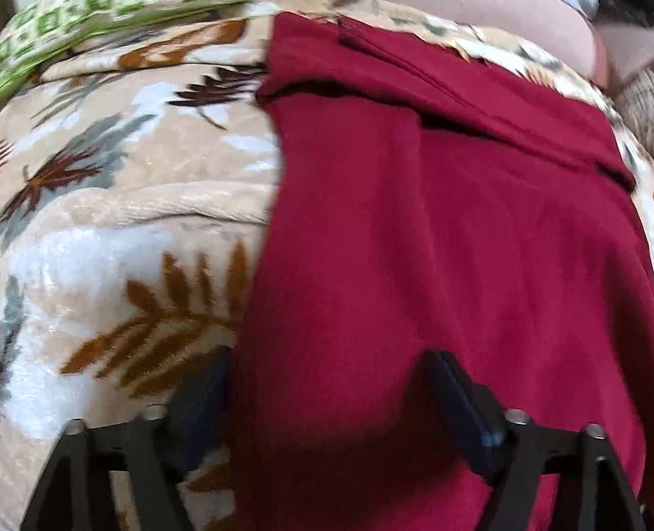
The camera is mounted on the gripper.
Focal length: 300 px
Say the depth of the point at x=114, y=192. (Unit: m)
Roughly 0.13 m.
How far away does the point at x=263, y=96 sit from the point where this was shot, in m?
0.19 m, roughly.
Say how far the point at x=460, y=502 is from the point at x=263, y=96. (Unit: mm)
Estimated: 253 mm.
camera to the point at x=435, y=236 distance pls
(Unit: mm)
134 mm from the camera.
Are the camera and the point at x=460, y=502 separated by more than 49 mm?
yep
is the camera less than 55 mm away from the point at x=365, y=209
nope
